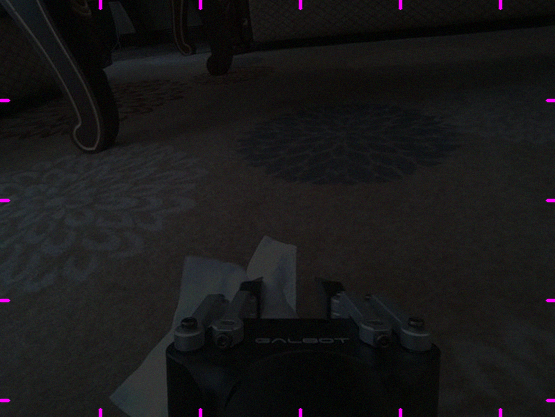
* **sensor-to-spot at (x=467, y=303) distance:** 26.8cm
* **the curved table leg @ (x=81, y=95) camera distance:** 61.7cm
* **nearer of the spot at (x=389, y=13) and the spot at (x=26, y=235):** the spot at (x=26, y=235)
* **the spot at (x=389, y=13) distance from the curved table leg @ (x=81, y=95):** 127.2cm
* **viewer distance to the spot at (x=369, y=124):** 62.9cm
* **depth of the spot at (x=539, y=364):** 22.1cm
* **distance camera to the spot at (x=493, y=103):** 65.1cm
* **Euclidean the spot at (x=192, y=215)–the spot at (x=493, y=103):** 61.1cm
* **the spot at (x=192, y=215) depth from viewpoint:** 42.9cm
